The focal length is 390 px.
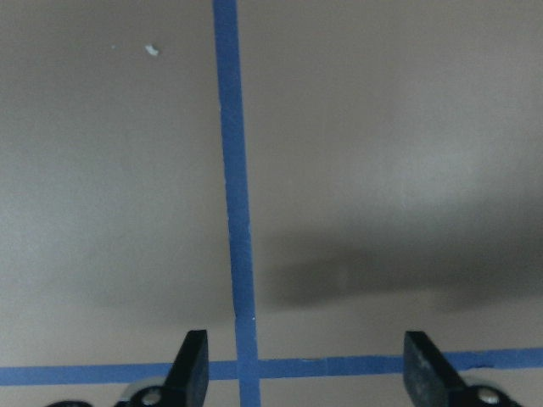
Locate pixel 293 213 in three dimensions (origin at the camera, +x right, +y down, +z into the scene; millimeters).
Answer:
(8, 5, 181)

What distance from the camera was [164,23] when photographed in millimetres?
169

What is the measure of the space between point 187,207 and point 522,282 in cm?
16.2

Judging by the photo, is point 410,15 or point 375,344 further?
point 375,344

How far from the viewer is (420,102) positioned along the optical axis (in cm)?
17.3

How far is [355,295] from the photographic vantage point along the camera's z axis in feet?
0.613

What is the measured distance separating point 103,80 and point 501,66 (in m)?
0.174

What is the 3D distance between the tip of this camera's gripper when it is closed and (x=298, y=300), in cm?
3.0

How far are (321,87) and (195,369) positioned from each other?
0.122 meters

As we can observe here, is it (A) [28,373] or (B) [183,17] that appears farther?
(A) [28,373]

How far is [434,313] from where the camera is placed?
18.8cm

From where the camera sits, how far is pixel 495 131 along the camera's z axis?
175 millimetres

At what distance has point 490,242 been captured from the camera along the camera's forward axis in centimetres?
18.2

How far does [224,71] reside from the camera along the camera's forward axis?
171 millimetres

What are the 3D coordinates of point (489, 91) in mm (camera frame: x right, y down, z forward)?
(94, -49, 172)

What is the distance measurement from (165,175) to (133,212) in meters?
0.023

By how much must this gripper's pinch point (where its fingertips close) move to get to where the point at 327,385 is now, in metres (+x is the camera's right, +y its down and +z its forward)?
(0.014, 0.032, 0.034)

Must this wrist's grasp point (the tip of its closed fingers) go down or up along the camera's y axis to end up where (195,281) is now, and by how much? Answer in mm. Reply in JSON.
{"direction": "up", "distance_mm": 21}

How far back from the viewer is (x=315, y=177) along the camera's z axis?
17.8 centimetres

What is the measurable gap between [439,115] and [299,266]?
93mm

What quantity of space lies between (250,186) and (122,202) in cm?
6.0

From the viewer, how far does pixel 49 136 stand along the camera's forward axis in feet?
0.582

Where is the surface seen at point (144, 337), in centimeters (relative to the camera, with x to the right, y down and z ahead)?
(-6.4, 6.6, 19.1)

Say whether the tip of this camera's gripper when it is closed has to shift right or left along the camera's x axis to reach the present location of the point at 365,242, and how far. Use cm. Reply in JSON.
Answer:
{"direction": "right", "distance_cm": 3.0}

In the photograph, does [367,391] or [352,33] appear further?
[367,391]
